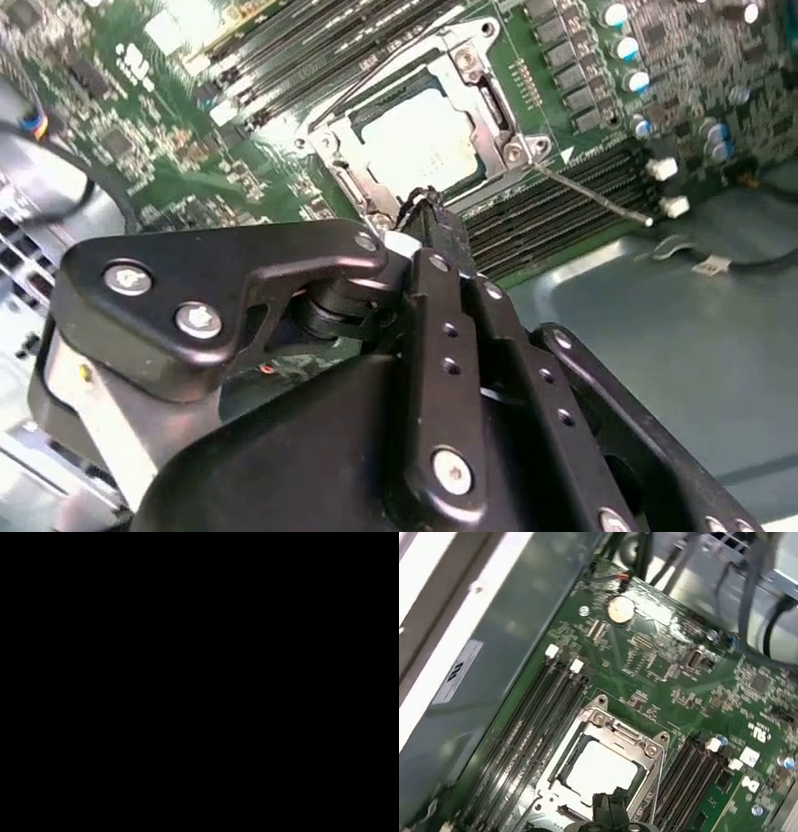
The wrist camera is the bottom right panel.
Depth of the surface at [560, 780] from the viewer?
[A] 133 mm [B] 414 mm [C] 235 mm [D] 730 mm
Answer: C
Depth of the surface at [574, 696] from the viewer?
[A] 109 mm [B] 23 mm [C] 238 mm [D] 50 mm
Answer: C
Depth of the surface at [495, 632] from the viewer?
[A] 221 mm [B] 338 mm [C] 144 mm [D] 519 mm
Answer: C
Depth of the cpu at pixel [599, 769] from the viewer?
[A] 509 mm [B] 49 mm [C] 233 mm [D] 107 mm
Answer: C
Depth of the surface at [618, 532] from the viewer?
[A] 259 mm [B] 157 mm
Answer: A
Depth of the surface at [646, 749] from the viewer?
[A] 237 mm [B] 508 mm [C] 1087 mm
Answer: A
